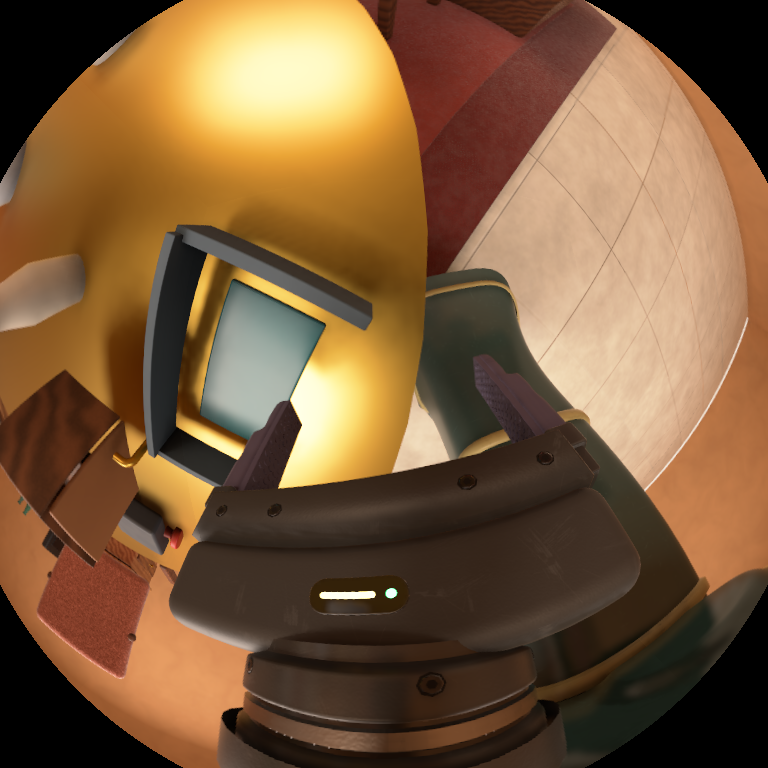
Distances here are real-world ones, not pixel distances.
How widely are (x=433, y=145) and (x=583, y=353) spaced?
1.14 metres

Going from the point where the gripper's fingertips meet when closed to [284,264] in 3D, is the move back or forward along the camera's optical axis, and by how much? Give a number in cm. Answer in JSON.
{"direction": "back", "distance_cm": 3.3}

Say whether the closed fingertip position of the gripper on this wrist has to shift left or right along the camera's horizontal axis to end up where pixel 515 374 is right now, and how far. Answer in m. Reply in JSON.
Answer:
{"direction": "right", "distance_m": 0.063}

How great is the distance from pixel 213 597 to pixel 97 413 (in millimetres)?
227

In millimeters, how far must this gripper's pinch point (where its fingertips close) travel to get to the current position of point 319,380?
59

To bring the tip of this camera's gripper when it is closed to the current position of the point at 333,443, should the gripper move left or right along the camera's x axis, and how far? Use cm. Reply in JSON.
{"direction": "left", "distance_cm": 4.2}

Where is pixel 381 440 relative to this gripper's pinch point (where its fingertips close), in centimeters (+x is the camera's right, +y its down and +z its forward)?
(-0.1, 4.3, 6.5)

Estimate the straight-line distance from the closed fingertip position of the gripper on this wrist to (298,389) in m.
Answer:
0.07

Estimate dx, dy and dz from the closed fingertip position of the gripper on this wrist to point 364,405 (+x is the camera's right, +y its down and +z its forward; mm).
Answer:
(-14, 11, 47)

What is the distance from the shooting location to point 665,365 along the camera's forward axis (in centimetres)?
109.6

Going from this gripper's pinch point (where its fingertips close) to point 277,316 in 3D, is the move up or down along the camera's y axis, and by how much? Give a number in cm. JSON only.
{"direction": "up", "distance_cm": 5.0}

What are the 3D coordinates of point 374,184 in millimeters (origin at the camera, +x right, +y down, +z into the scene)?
(-6, -120, 125)

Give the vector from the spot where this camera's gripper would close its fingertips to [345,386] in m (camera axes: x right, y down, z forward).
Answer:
(-0.027, -0.004, 0.038)

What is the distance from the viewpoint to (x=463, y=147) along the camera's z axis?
2.001 ft

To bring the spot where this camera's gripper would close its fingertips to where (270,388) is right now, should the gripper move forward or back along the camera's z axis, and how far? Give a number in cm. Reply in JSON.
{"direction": "forward", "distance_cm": 3.3}

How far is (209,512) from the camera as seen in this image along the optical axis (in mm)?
62

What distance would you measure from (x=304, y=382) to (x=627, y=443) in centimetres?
245.2

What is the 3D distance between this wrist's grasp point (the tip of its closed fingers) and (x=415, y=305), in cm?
6.2

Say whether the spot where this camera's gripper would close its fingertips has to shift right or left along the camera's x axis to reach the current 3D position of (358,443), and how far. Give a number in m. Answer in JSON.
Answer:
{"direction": "left", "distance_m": 0.021}

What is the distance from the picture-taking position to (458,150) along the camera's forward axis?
617 mm
